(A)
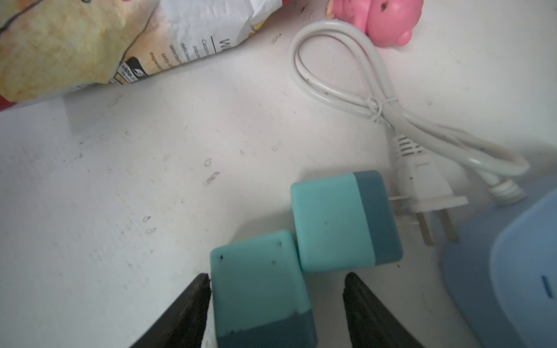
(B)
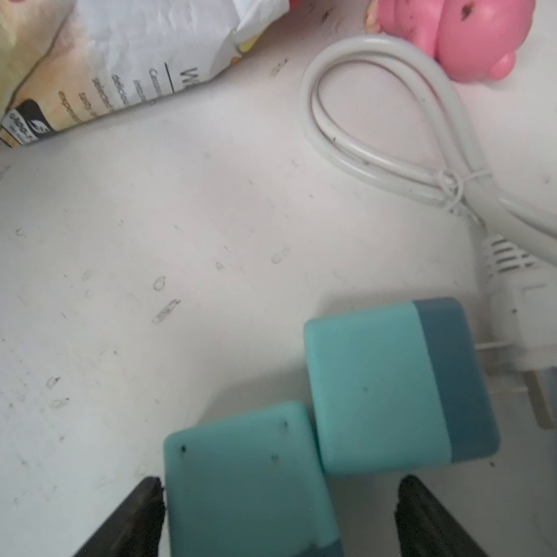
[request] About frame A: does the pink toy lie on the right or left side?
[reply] right
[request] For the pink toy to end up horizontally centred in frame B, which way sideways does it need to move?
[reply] left
